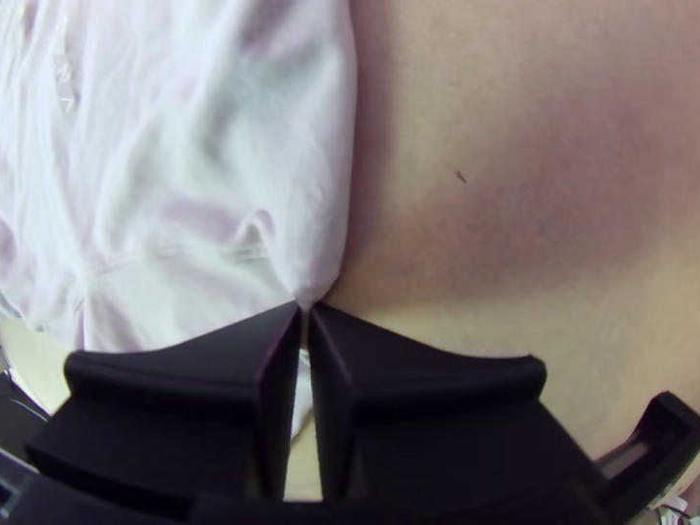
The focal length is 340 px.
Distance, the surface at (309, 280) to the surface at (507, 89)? Approximately 3.2 inches
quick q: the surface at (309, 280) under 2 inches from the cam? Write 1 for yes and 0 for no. 0
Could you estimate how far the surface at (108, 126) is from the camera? Approximately 4.2 inches
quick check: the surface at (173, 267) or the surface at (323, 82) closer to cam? The surface at (323, 82)
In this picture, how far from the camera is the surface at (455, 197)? Approximately 3.6 inches
